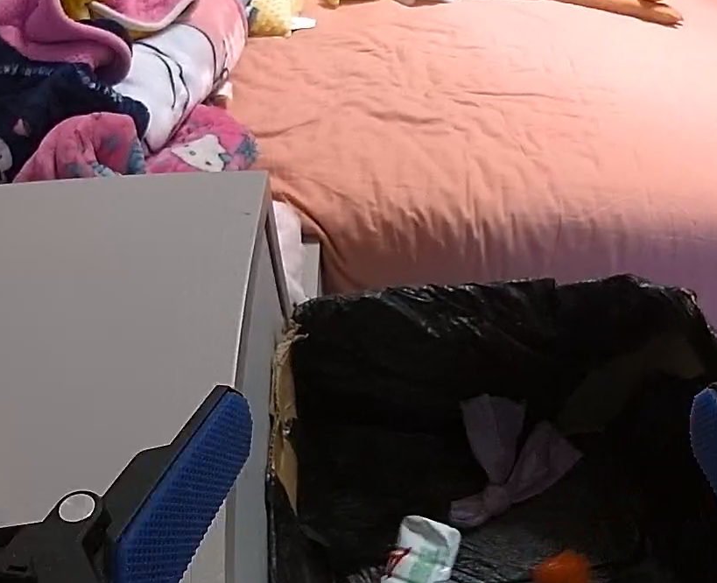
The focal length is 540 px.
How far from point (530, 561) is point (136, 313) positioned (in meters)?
0.393

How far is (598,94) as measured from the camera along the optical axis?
0.947m

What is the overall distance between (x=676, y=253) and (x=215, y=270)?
0.763m

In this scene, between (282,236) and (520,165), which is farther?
(520,165)

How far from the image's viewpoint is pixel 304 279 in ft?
2.315

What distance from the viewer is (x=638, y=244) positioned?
2.492 ft

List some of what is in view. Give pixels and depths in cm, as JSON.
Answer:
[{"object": "purple rag", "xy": [512, 467], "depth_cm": 47.7}, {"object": "bin", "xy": [692, 308], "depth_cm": 35.2}, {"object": "grey table", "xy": [17, 308], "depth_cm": 26.8}]

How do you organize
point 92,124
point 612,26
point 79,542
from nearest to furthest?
point 79,542 → point 92,124 → point 612,26

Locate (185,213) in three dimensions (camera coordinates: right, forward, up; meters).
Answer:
(-0.107, 0.314, 0.045)

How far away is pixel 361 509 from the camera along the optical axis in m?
0.454

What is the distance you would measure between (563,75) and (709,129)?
32.7 centimetres

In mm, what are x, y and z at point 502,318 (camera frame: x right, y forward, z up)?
(108, 395, -21)

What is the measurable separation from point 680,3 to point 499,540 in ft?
5.588

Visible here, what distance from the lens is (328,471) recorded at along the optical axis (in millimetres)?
445

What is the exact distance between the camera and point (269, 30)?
1084mm

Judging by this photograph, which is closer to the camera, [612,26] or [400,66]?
[400,66]

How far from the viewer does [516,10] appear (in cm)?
120.0

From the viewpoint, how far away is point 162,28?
2.234 feet
